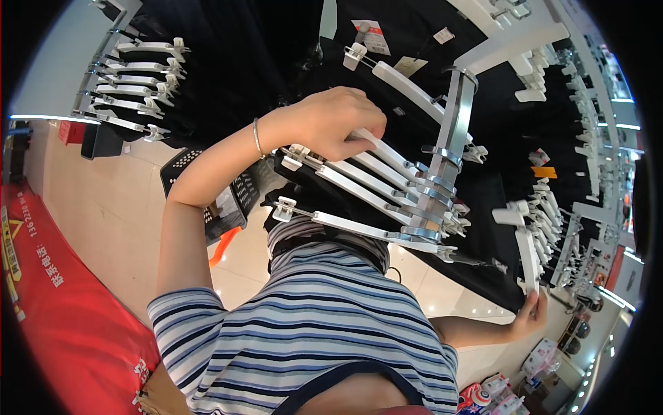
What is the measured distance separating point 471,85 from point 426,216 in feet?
0.52

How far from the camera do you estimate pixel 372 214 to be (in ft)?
1.13

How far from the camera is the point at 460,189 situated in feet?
1.12

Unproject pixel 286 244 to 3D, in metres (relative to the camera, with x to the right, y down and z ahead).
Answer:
(-0.085, 0.079, 0.443)

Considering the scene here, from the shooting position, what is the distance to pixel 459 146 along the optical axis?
0.17m

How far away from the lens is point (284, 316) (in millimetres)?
190

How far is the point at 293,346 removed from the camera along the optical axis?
0.536 feet

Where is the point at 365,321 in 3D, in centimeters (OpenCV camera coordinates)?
(4.3, 12.5, 20.8)

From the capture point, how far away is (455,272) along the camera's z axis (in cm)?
47.1

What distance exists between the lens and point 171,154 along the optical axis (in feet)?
4.20

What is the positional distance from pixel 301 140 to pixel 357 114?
0.07 m

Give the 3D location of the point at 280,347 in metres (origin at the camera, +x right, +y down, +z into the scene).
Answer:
(-0.042, 0.126, 0.160)

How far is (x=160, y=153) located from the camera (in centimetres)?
130.4

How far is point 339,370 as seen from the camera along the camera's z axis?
0.490ft
